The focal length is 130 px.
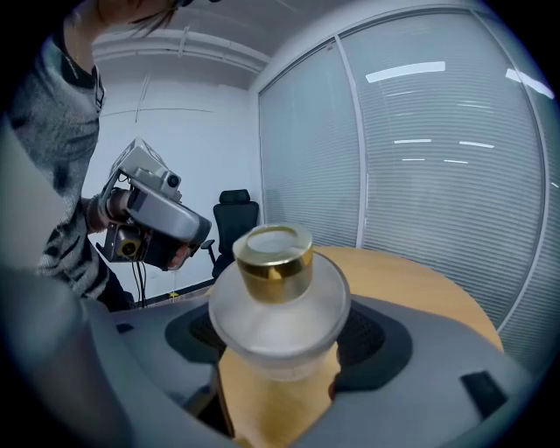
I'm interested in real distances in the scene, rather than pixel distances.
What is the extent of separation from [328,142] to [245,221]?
1.143 metres

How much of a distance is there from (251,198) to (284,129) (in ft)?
3.015

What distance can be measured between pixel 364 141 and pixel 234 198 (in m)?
1.350

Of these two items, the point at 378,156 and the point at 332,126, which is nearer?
the point at 378,156

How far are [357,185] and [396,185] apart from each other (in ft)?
0.748

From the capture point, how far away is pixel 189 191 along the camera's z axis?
4.038 feet

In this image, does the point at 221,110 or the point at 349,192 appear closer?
the point at 349,192

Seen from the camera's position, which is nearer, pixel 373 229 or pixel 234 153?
pixel 373 229

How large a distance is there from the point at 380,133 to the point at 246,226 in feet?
4.713

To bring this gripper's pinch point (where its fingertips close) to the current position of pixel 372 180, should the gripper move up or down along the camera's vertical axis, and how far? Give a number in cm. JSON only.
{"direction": "up", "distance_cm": 32.2}

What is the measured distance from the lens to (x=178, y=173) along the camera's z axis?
1130mm

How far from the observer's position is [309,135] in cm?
88.0

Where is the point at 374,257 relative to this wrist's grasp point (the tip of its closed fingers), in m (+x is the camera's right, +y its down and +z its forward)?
(0.499, 0.108, 0.500)

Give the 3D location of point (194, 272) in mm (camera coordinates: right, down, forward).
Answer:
(-1053, 544, 1373)

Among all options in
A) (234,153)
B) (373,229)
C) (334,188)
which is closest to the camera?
(373,229)

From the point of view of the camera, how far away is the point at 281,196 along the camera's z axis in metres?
1.264

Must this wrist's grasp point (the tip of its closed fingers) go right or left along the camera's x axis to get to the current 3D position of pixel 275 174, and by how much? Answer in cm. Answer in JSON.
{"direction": "left", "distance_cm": 6.3}

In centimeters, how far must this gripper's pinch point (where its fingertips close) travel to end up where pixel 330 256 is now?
62.2

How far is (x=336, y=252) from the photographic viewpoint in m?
0.711

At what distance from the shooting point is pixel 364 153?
0.632 m

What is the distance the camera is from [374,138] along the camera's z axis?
0.571 meters

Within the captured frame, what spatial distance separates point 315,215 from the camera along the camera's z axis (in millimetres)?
1009

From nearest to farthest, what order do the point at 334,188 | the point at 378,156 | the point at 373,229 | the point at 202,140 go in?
1. the point at 378,156
2. the point at 373,229
3. the point at 334,188
4. the point at 202,140

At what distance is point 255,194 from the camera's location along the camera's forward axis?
158.2 cm

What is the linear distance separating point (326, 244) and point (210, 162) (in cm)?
148.1

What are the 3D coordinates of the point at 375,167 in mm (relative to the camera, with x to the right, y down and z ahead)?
(528, -338, 615)

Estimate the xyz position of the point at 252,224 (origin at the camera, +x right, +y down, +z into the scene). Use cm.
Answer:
(-34.3, -3.4, 149.8)
